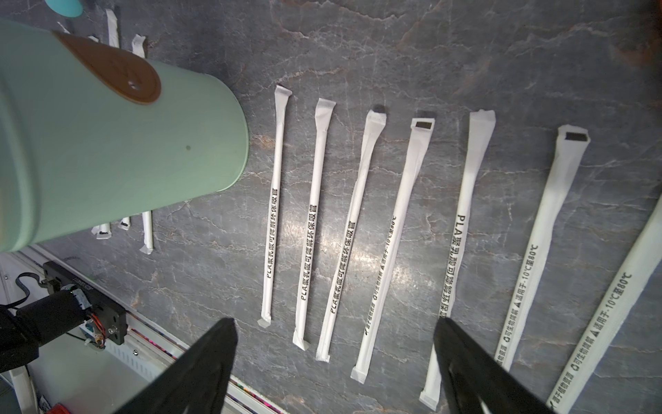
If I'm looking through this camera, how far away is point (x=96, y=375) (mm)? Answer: Roughly 457 mm
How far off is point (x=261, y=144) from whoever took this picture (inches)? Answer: Roughly 8.3 in
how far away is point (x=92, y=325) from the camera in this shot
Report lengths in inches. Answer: Roughly 15.5 in
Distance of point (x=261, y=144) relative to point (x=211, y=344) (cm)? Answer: Roughly 16.3 cm
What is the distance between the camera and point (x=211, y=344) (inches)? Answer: Roughly 3.1 in
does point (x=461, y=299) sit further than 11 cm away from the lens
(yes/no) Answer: Yes
